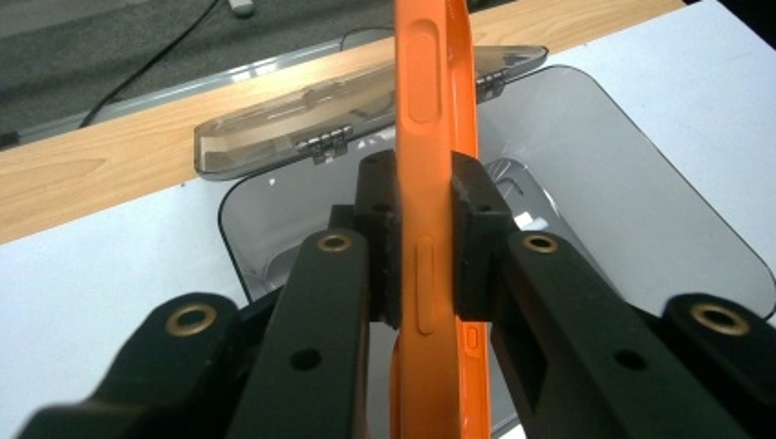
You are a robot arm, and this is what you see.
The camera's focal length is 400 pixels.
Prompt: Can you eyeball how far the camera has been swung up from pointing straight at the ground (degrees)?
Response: 26

